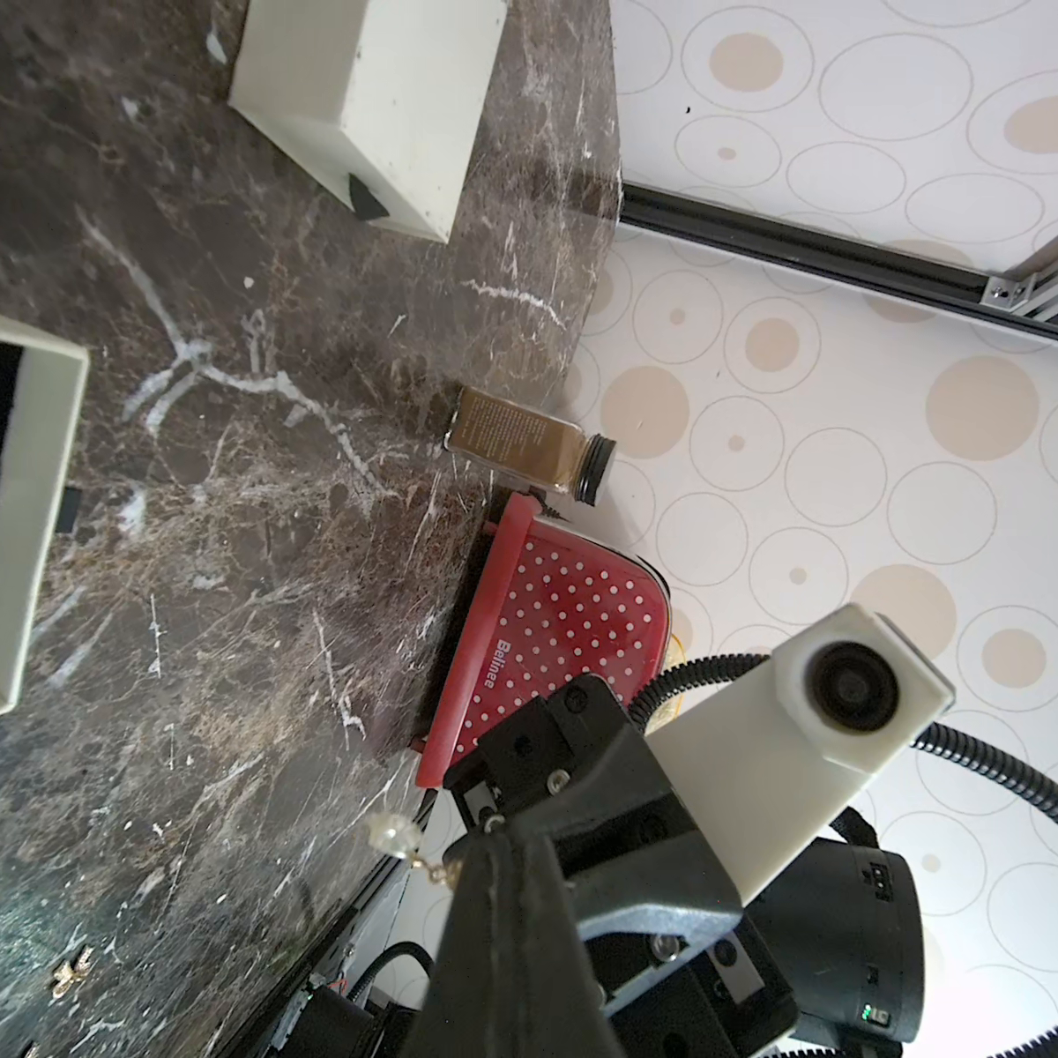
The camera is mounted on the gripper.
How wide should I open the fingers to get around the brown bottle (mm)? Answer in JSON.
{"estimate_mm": 40}

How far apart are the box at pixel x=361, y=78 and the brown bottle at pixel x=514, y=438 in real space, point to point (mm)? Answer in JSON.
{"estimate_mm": 233}

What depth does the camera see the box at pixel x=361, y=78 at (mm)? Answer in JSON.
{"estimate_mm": 155}

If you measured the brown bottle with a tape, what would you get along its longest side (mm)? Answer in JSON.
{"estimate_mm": 103}

